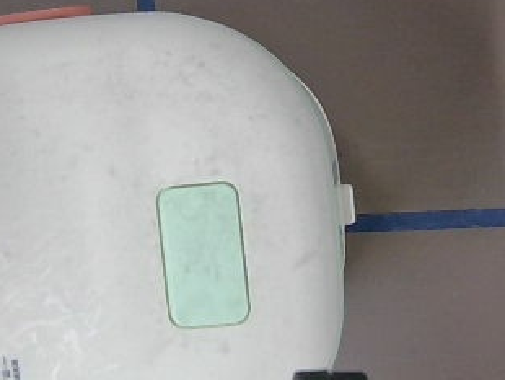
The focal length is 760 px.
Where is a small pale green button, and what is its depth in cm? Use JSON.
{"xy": [199, 217], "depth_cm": 23.8}
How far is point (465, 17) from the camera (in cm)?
40.8
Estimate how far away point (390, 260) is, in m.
0.419
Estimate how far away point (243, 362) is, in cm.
24.0
